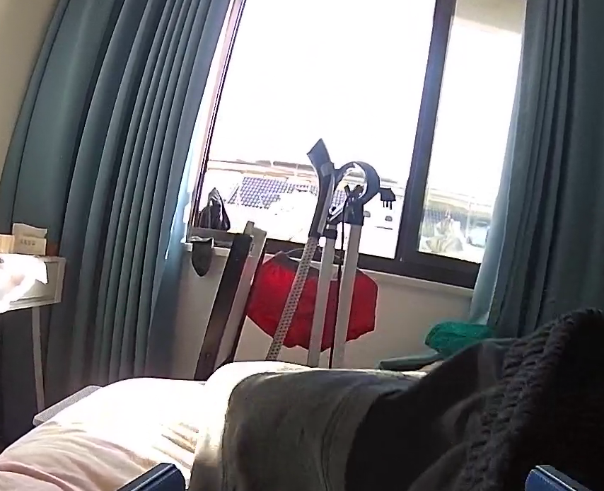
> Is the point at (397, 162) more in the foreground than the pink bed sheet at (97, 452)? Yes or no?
No
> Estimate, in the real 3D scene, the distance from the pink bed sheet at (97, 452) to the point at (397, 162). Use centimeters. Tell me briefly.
I get 178 cm.
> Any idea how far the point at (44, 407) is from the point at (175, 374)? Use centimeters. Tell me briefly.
Close to 55 cm.
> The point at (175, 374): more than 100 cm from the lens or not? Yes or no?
Yes
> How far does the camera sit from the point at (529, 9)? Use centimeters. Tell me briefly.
Roughly 184 cm.
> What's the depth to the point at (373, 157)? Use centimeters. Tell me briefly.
Roughly 209 cm from the viewpoint.
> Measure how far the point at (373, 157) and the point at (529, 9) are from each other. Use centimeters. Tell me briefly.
Approximately 90 cm.
